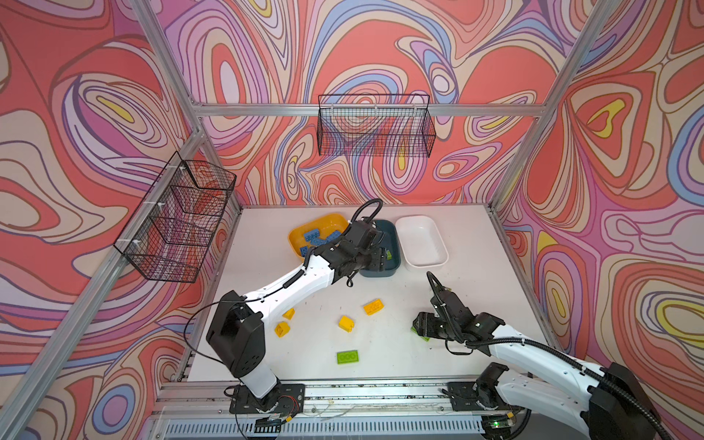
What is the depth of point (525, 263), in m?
1.08
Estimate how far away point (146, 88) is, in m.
0.74
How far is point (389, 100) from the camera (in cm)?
94.4
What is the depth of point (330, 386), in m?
0.78
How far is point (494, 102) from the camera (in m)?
0.95
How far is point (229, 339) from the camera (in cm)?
45.8
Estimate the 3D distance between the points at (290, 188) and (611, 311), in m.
1.16
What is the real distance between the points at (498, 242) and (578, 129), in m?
0.49
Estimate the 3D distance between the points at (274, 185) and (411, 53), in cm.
73.2
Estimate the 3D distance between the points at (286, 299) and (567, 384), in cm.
50.6
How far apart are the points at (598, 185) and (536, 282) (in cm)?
41.1
